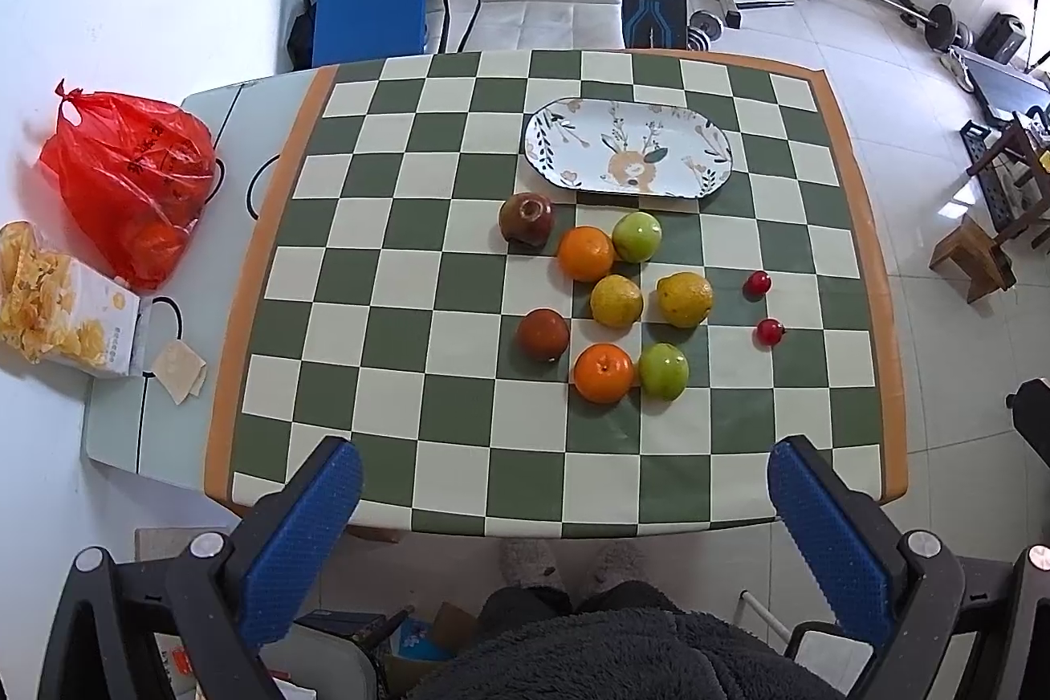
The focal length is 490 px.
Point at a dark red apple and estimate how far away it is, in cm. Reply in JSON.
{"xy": [527, 221], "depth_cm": 54.7}
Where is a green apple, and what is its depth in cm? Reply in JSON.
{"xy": [637, 236], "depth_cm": 54.9}
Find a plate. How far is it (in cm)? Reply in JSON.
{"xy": [627, 145], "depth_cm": 64.8}
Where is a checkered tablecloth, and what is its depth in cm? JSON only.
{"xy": [368, 248], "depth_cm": 58.9}
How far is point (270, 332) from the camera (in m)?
0.543
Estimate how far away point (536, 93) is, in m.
0.691
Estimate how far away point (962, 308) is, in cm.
138.6
